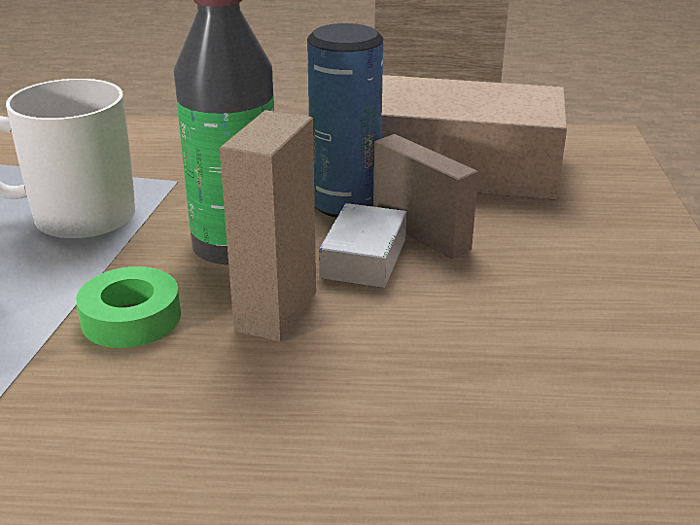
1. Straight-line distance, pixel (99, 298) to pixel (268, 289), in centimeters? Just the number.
10.7
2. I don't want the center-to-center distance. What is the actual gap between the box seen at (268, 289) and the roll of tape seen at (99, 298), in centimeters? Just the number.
3.7
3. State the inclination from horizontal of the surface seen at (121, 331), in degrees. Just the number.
90
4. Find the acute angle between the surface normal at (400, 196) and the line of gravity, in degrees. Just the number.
90
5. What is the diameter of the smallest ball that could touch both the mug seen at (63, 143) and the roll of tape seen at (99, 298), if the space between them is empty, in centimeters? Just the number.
8.0
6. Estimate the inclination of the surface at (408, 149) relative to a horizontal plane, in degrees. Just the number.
1
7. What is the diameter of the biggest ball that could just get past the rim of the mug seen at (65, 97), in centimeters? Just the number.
7.4
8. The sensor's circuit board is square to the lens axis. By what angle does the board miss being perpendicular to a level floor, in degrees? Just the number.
32
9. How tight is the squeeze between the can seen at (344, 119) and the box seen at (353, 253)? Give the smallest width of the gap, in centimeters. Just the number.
1.7
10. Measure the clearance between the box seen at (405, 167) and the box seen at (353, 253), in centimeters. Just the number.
0.5
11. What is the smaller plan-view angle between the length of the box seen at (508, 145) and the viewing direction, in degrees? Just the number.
80
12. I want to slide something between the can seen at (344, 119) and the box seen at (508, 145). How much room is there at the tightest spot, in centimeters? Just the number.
1.0
